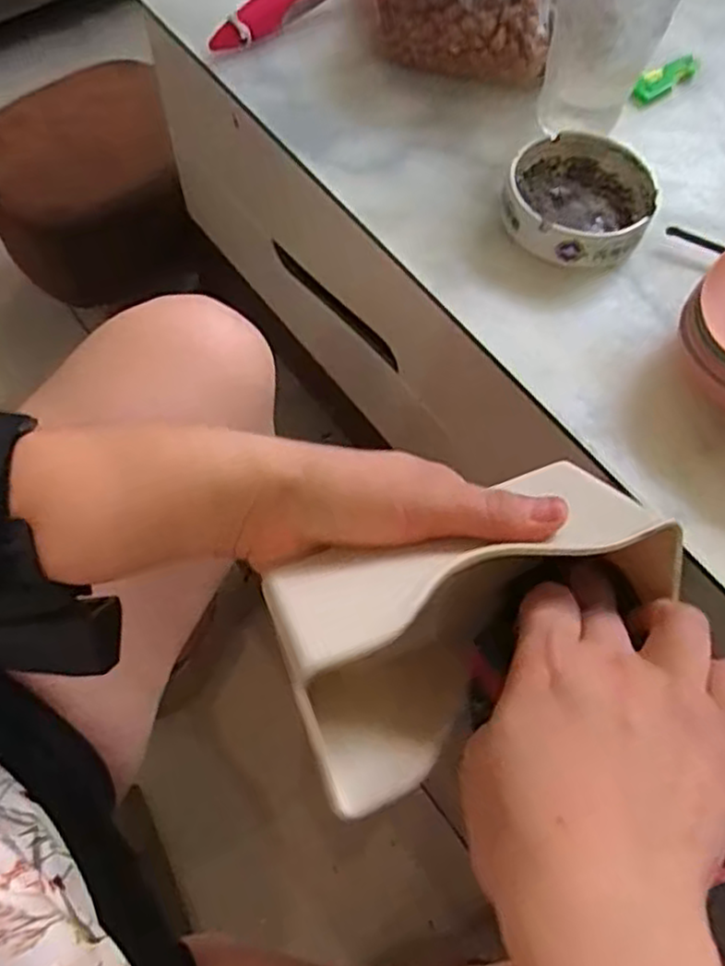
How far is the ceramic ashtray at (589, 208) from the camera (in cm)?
49.1
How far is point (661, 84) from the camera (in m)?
0.565
